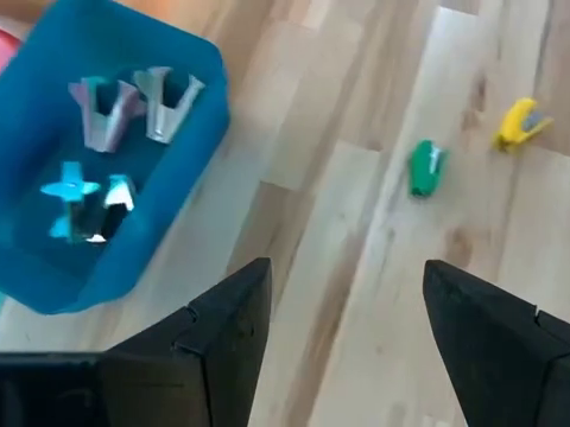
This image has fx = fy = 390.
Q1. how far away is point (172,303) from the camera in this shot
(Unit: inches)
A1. 10.9 in

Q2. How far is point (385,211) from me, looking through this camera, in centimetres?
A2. 27.9 cm

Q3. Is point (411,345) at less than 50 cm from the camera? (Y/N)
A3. Y

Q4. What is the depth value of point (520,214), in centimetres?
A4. 27.0 cm

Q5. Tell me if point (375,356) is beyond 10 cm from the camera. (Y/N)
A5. Y

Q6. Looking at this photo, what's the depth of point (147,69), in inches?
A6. 12.5 in

